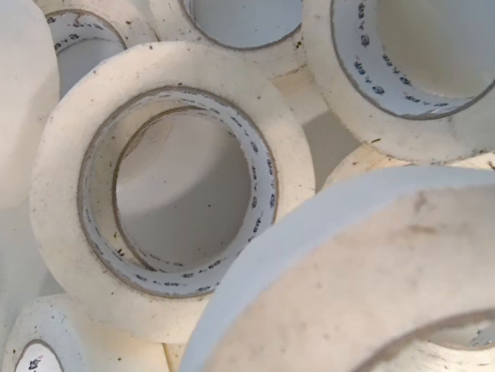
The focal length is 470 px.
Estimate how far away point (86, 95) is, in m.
0.188
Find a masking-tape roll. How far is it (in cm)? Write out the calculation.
Pixel: (159, 79)
Opposite edges: (64, 289), (254, 68)
Span in the image = √((254 - 64)² + (289 - 68)²) = 291 px
Actual span ≈ 11.1 cm
Distance from the camera = focal length · actual span / span in the image = 470 · 11.1 / 291 = 17.9 cm
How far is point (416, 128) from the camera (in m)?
0.196
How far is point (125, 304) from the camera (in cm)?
18.8
